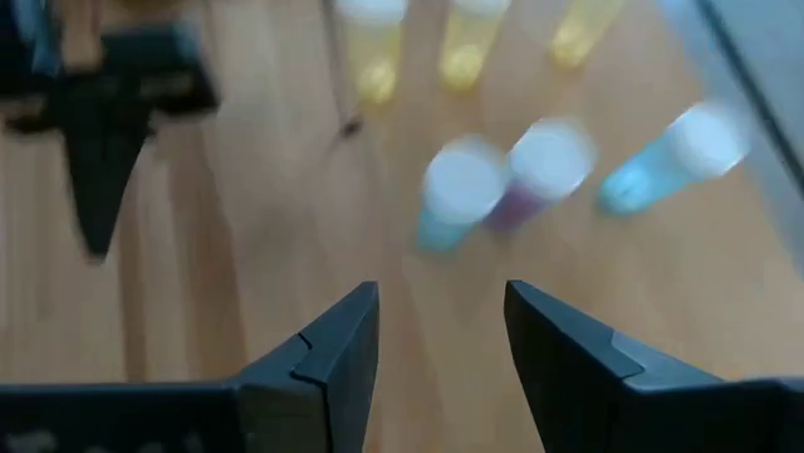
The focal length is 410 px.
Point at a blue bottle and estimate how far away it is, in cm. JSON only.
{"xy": [699, 150], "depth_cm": 14.8}
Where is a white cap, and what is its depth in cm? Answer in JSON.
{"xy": [554, 155], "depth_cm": 14.2}
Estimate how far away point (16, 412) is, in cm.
3.4
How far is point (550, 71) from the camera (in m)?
0.226
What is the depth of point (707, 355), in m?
0.185
